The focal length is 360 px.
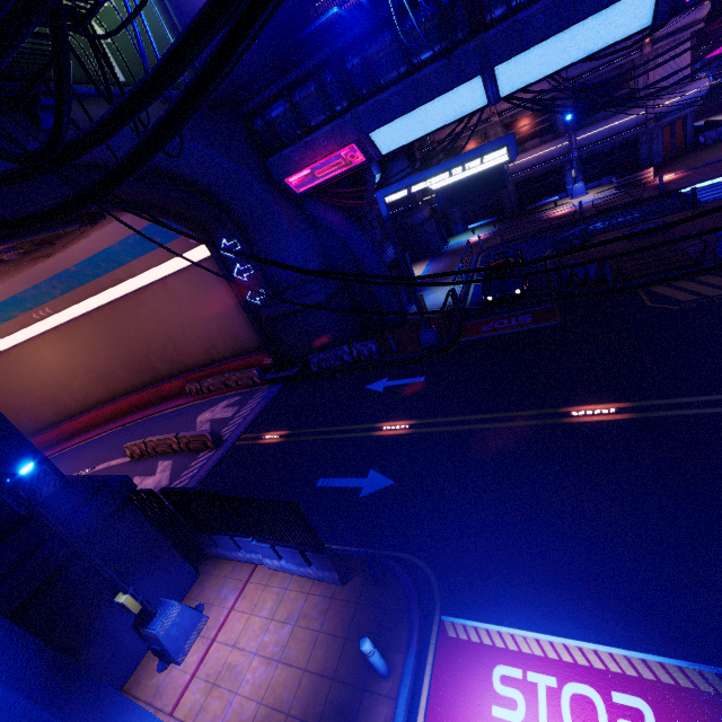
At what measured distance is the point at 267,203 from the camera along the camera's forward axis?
17.2 metres

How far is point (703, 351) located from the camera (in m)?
10.7

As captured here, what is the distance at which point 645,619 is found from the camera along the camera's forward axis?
20.1 feet

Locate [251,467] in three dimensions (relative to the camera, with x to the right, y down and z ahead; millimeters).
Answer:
(-4530, 4390, 14867)

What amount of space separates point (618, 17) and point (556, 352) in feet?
34.8

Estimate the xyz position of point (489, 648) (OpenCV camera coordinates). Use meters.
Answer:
(2.36, 5.29, 6.65)

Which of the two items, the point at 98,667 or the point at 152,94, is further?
the point at 98,667

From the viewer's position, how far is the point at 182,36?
2.87m

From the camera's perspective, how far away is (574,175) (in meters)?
28.8

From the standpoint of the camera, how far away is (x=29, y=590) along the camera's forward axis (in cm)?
727

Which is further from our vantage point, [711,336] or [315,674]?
[711,336]

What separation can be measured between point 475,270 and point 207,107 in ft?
54.5

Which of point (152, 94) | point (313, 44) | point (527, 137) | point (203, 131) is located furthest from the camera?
point (527, 137)

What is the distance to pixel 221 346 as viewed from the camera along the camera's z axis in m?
24.4

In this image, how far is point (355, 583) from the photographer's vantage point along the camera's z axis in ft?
28.0

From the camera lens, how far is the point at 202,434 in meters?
17.5

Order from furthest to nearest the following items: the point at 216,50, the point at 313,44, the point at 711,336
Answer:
1. the point at 313,44
2. the point at 711,336
3. the point at 216,50

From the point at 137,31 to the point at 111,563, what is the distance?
37.8 feet

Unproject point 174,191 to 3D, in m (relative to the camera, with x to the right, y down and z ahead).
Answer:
(-8.02, -7.30, 15.52)

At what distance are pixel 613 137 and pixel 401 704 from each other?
36.2 m

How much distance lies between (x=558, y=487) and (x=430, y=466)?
11.5 feet

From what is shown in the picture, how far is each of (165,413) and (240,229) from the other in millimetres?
14058

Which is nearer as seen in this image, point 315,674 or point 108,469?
point 315,674
